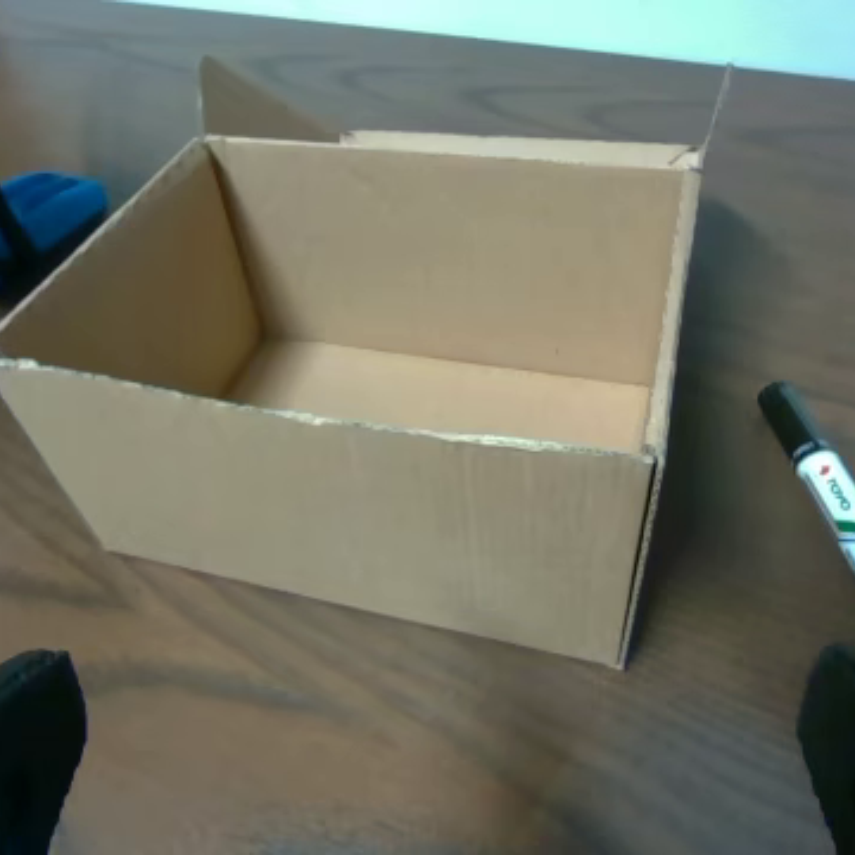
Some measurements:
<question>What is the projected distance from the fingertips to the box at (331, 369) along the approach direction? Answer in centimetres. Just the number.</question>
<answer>24.9</answer>
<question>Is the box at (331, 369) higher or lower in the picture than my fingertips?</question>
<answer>higher</answer>
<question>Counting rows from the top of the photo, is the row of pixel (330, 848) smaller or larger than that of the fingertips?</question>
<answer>larger</answer>
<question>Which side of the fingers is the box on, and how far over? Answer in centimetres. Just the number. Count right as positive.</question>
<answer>-4.6</answer>
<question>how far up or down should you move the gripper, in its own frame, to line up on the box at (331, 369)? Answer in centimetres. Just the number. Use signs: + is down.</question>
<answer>4.8</answer>
